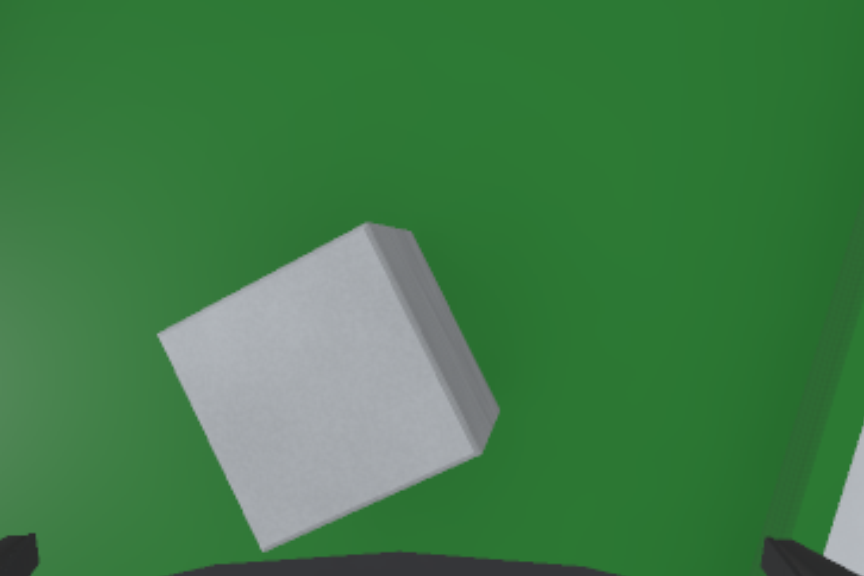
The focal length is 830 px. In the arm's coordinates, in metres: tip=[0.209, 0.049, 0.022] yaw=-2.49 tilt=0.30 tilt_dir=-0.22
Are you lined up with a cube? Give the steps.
Cube: at (332, 382)
Going straight down, the gripper lands at: (458, 445)
Gap right in the image ≈ -0.015 m
Gap up in the image ≈ 0.018 m
Image right, in the arm's axes = (cos(yaw), sin(yaw)) = (cos(-2.49), sin(-2.49)) = (-0.795, -0.606)
Image up, in the arm's axes = (-sin(yaw), cos(yaw)) = (0.606, -0.795)
Move = gap right × image right + gap up × image up = -0.015 × (-0.795, -0.606) + 0.018 × (0.606, -0.795) = (0.023, -0.005) m
Goal = tip + move = (0.209, 0.049) + (0.023, -0.005) = (0.232, 0.044) m
Length of the move = √(0.023² + (-0.005)²) = 0.024 m
Lined up (within 0.02 m)? 0.024 ≥ 0.02, so no
